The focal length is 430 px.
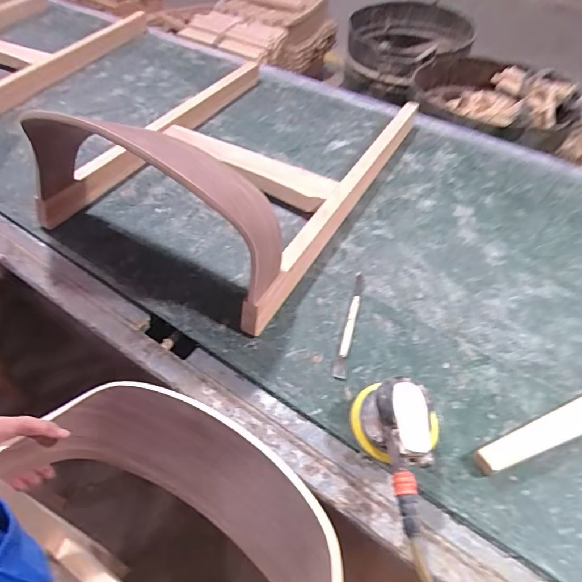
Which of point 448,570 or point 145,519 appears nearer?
point 448,570

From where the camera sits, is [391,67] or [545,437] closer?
[545,437]

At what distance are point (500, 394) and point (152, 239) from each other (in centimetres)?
65.5

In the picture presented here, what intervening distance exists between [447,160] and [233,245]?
53.9 cm

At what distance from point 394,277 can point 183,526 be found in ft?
2.848

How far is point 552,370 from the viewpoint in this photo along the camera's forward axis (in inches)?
25.88

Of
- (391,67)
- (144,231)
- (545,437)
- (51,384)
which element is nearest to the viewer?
(545,437)

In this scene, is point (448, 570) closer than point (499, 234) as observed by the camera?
Yes

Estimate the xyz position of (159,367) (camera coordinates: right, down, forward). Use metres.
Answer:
(-0.203, 0.118, 0.666)

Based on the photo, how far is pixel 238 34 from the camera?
1.733 metres

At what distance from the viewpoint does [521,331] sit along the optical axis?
2.304 ft

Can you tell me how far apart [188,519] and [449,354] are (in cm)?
85.5

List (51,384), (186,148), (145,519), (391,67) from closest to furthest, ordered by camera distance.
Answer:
(186,148) → (145,519) → (51,384) → (391,67)

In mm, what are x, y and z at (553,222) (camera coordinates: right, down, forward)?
(524, -137, 861)

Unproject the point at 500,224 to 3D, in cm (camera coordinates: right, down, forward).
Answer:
(41.8, -13.3, 86.3)

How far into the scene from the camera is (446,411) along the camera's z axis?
0.619 meters

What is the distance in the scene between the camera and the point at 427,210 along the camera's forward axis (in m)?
0.888

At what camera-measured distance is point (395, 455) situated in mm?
517

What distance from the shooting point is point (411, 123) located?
40.89 inches

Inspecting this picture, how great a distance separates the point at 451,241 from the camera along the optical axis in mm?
823

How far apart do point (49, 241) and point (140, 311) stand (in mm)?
268

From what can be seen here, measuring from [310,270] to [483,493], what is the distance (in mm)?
422

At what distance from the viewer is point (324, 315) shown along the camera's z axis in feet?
2.376
